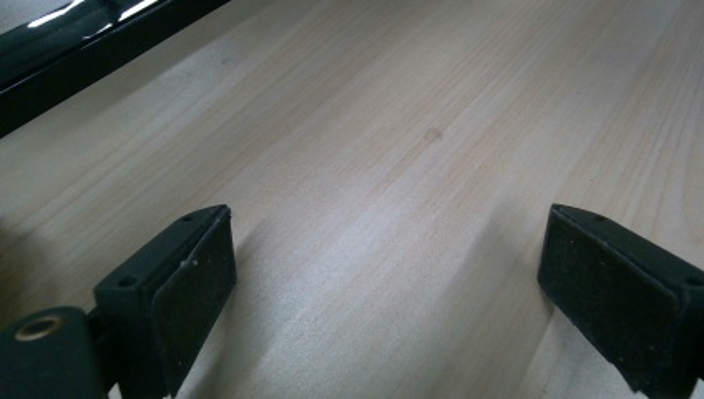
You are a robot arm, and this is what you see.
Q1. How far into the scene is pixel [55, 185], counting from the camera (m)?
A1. ~0.113 m

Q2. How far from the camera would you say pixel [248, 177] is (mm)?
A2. ~115 mm

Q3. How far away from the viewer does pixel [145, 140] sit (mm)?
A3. ~122 mm

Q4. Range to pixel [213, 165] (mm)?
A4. ~117 mm

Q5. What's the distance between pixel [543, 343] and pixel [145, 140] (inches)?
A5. ~5.3 in

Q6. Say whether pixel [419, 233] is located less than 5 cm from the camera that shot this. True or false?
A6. false

